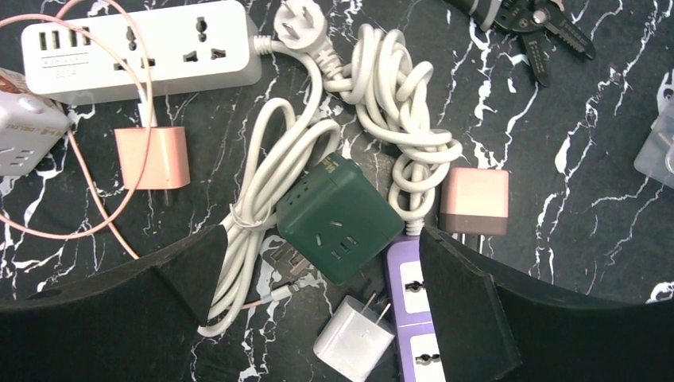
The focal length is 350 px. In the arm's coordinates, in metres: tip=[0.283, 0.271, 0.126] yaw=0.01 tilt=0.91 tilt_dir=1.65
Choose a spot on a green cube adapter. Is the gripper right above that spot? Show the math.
Green cube adapter: at (340, 223)
Where the gripper would land: (329, 228)
Error right in the image ~ 0.006 m
Error up in the image ~ 0.003 m
Image right, in the arm's axes = (cos(yaw), sin(yaw)) = (cos(0.01), sin(0.01)) = (1.000, 0.010)
Image up, in the arm's axes = (-sin(yaw), cos(yaw)) = (-0.010, 1.000)
Move = error right * image right + error up * image up = 0.006 * (1.000, 0.010) + 0.003 * (-0.010, 1.000) = (0.006, 0.003) m
Goal = tip + move = (0.283, 0.271) + (0.006, 0.003) = (0.289, 0.274) m
Length of the move = sqrt(0.006**2 + 0.003**2) = 0.007 m
Lined up (within 0.02 m)? 0.007 < 0.02, so yes
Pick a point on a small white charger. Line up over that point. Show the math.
Small white charger: at (357, 336)
Where the gripper would land: (329, 228)
Error right in the image ~ 0.015 m
Error up in the image ~ -0.075 m
Image right, in the arm's axes = (cos(yaw), sin(yaw)) = (cos(0.01), sin(0.01)) = (1.000, 0.010)
Image up, in the arm's axes = (-sin(yaw), cos(yaw)) = (-0.010, 1.000)
Move = error right * image right + error up * image up = 0.015 * (1.000, 0.010) + (-0.075) * (-0.010, 1.000) = (0.016, -0.075) m
Goal = tip + move = (0.283, 0.271) + (0.016, -0.075) = (0.299, 0.196) m
Length of the move = sqrt(0.016**2 + (-0.075)**2) = 0.077 m
Already lined up (within 0.02 m)? 0.077 >= 0.02, so no
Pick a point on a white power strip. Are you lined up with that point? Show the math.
White power strip: at (197, 36)
Where the gripper would land: (329, 228)
Error right in the image ~ -0.092 m
Error up in the image ~ 0.128 m
Image right, in the arm's axes = (cos(yaw), sin(yaw)) = (cos(0.01), sin(0.01)) = (1.000, 0.010)
Image up, in the arm's axes = (-sin(yaw), cos(yaw)) = (-0.010, 1.000)
Move = error right * image right + error up * image up = -0.092 * (1.000, 0.010) + 0.128 * (-0.010, 1.000) = (-0.093, 0.127) m
Goal = tip + move = (0.283, 0.271) + (-0.093, 0.127) = (0.190, 0.398) m
Length of the move = sqrt((-0.093)**2 + 0.127**2) = 0.157 m
Lined up (within 0.02 m)? 0.157 >= 0.02, so no
